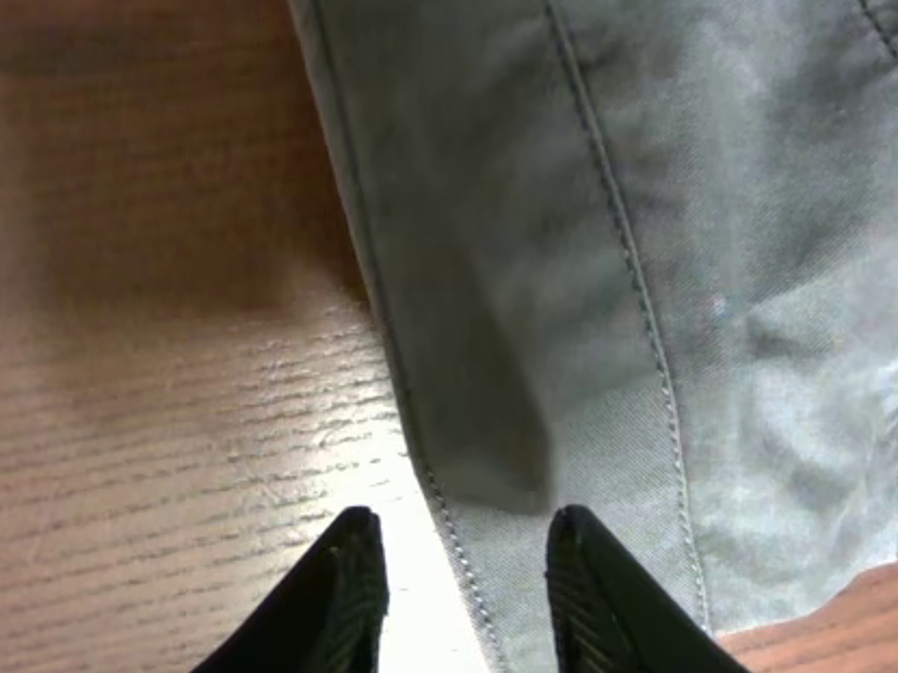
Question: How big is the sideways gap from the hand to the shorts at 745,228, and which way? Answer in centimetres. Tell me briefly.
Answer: Something like 4.7 centimetres to the right.

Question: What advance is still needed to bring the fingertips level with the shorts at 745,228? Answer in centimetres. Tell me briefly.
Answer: 4.0 centimetres ahead.

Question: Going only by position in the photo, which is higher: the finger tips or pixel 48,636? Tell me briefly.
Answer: In the photo, the finger tips appear higher than pixel 48,636.

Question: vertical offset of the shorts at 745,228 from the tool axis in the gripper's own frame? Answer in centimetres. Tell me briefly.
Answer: 3.0 centimetres up.

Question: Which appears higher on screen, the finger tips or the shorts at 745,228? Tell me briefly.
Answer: In the camera image, the shorts at 745,228 appears higher than the finger tips.

